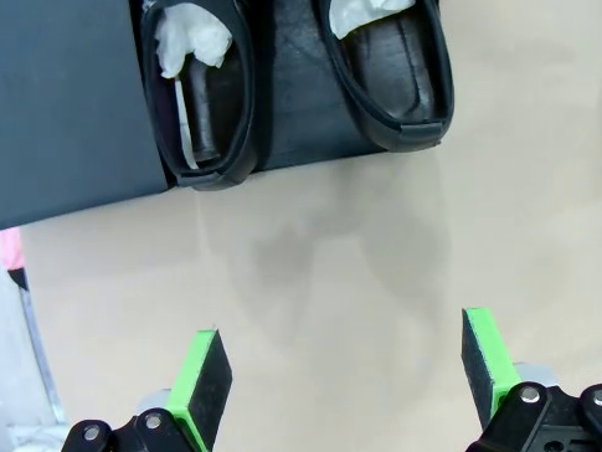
(1) What's the camera's distance to the spot at pixel x=389, y=289?
(a) 405 mm
(b) 224 mm
(c) 124 mm
Solution: a
(2) What's the as-the-crow-flies distance from the spot at pixel x=276, y=128 to the spot at pixel x=384, y=200?
(a) 199 mm
(b) 123 mm
Solution: b
(3) Need to know if the spot at pixel x=103, y=304 is further from the camera than the spot at pixel x=513, y=62.
(a) No
(b) Yes
Solution: b
(4) How far off is the spot at pixel x=350, y=131 from whoever took this picture?
(a) 335 mm
(b) 88 mm
(c) 171 mm
Solution: a
(5) For my depth test, please say which of the spot at pixel x=420, y=324 and the spot at pixel x=276, y=128 is the farther object.
(a) the spot at pixel x=420, y=324
(b) the spot at pixel x=276, y=128
Solution: a
(6) At what distance from the camera does the spot at pixel x=384, y=200 appear?
(a) 197 mm
(b) 570 mm
(c) 281 mm
(d) 400 mm
Solution: d
(7) Taking depth into account, what's the distance between the spot at pixel x=350, y=131 and the spot at pixel x=103, y=304?
(a) 170 mm
(b) 309 mm
Solution: b
